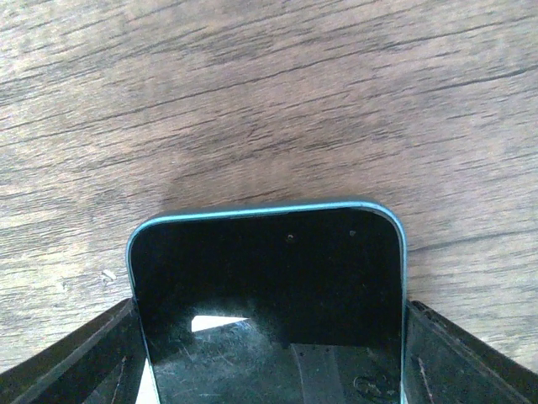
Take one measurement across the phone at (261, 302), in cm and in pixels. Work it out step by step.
True size ≈ 7.0 cm
Endpoints: (136, 302), (403, 302)
Apparent size = 403 - 136 = 267 px
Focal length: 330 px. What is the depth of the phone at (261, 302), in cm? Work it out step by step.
Distance = focal length * true size / apparent size = 330 * 7.0 / 267 = 8.7 cm
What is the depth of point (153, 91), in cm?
8.8
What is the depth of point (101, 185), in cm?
9.5
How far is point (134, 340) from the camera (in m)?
0.086
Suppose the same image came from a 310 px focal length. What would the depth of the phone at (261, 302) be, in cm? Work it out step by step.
Distance = focal length * true size / apparent size = 310 * 7.0 / 267 = 8.1 cm
